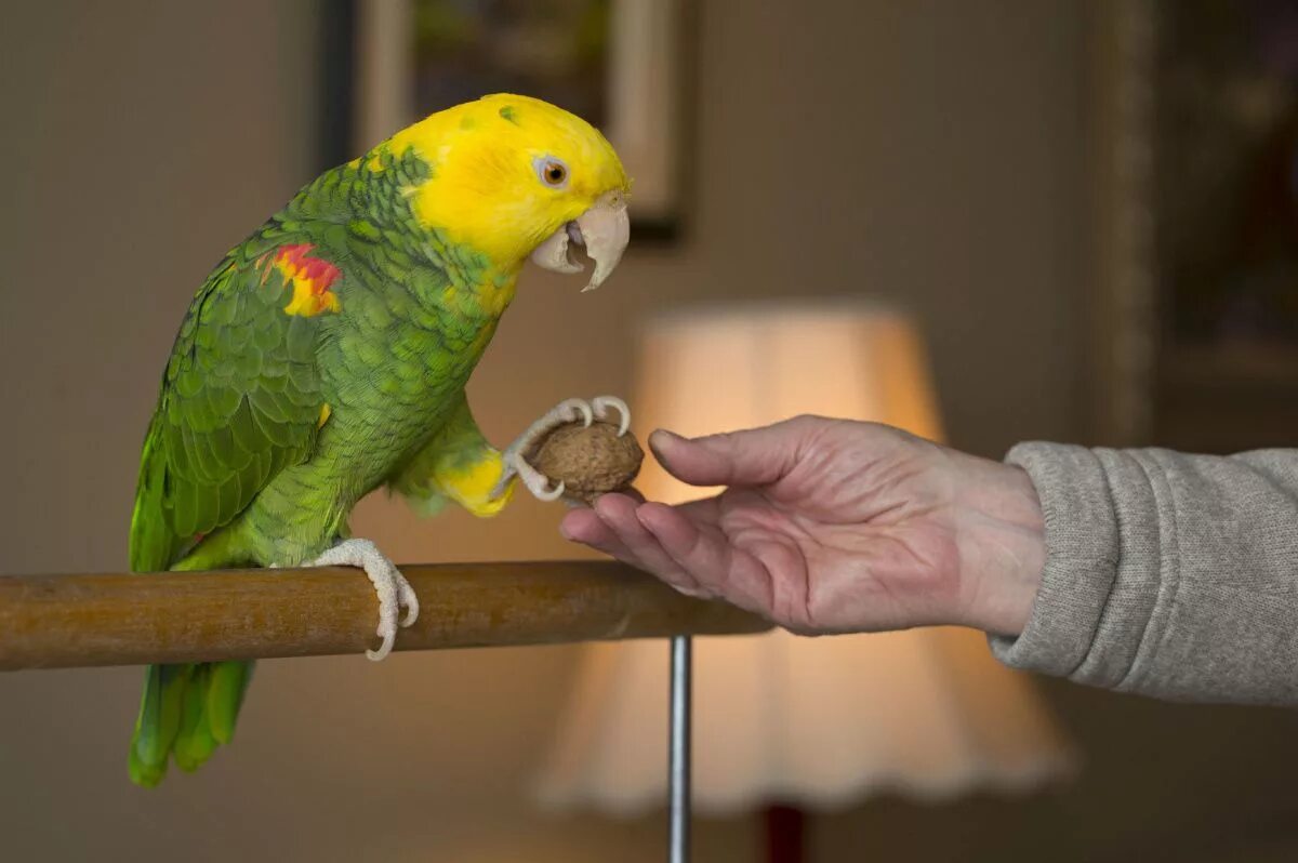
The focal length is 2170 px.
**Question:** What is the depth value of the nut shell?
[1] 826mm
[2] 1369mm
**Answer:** 1

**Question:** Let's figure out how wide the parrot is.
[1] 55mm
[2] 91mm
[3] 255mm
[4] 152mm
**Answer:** 4

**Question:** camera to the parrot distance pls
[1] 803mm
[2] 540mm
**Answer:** 1

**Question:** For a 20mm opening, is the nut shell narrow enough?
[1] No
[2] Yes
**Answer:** 1

